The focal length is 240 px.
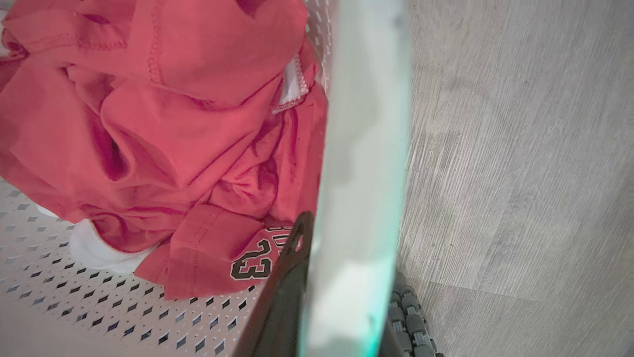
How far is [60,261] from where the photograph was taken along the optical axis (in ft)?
0.62

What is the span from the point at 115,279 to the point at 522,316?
1.789 feet

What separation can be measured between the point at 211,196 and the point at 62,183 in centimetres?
10.1

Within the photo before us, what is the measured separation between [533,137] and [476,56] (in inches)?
5.30

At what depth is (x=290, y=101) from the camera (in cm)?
15.6

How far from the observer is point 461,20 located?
11.93 inches

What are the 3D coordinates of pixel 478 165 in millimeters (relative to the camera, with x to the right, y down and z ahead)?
(231, -15, 338)

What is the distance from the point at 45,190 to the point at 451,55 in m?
0.44

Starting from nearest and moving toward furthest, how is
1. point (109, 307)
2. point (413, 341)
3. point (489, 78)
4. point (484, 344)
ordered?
point (109, 307) < point (413, 341) < point (489, 78) < point (484, 344)

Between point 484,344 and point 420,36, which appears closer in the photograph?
point 420,36

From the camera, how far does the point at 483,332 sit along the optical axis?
38.9cm

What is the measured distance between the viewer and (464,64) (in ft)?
1.03

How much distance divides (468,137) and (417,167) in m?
0.08

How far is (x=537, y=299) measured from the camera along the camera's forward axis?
14.26 inches

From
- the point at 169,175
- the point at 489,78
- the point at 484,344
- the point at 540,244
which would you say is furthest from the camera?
the point at 484,344

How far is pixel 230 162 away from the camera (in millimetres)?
155

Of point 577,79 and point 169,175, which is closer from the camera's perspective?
point 169,175

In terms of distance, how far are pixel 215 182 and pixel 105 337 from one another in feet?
0.45

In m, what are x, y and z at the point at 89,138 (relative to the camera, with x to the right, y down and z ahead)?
(-0.137, -0.023, 0.144)

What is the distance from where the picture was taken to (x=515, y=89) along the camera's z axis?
1.020 ft

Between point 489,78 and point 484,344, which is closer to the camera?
point 489,78

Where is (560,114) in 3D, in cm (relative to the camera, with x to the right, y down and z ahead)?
(32.6, -8.2, 30.8)

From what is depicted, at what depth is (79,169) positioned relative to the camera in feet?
0.49
